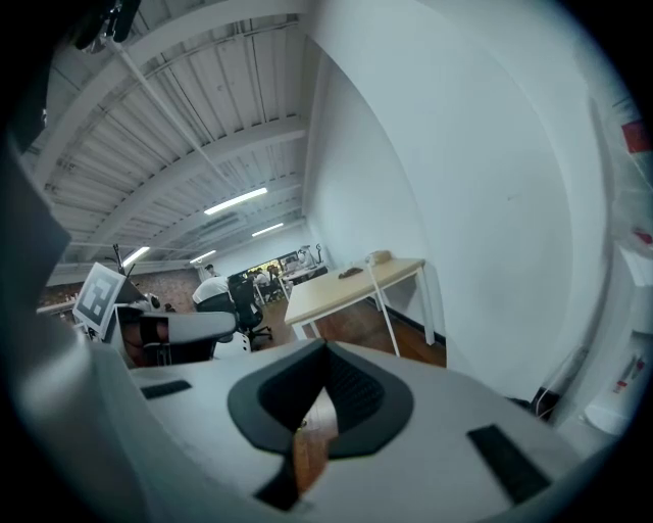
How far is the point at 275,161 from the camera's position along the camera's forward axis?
274.0 cm

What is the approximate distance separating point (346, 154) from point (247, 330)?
2.811 meters

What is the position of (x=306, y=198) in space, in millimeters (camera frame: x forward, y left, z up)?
(4193, 561, 1725)

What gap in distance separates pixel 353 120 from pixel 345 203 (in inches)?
40.12

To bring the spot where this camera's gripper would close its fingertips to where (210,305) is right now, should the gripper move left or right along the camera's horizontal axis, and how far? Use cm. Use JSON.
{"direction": "left", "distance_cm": 155.7}

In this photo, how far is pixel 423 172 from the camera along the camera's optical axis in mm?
494

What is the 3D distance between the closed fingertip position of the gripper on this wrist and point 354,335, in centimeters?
185.0

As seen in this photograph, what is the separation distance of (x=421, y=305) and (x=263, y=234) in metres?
5.079

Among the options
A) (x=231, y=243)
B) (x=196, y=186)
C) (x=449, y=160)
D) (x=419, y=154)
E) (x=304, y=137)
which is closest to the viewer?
(x=449, y=160)

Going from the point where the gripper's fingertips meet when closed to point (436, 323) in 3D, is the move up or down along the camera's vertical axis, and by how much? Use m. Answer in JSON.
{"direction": "down", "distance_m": 0.469}

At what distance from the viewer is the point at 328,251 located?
422.6cm

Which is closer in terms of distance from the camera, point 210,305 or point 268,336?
point 210,305

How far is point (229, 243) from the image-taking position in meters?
4.809

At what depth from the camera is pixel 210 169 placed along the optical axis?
1760mm

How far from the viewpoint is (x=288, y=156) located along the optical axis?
8.921 ft

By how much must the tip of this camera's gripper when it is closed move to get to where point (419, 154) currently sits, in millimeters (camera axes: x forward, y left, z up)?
(366, -367, 455)

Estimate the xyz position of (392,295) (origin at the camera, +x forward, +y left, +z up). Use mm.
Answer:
(1659, -755, -417)

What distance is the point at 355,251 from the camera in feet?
7.428

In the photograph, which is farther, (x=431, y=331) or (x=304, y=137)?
(x=304, y=137)

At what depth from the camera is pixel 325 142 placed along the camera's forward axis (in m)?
1.700

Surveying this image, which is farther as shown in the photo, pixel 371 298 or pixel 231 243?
pixel 231 243

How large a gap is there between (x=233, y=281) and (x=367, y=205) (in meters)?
2.071

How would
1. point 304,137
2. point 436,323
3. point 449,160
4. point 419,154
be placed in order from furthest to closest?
point 304,137
point 436,323
point 419,154
point 449,160

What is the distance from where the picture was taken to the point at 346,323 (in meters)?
2.050

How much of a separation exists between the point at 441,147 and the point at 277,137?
7.106ft

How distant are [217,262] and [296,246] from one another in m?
2.878

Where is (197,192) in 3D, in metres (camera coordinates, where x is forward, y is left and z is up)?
(2.435, 2.607, 1.351)
